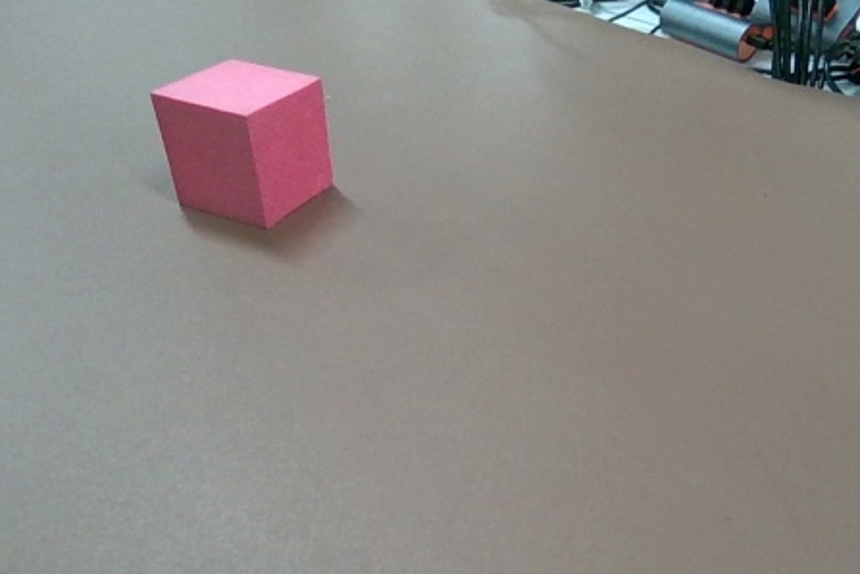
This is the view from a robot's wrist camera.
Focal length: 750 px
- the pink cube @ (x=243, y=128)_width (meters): 0.082
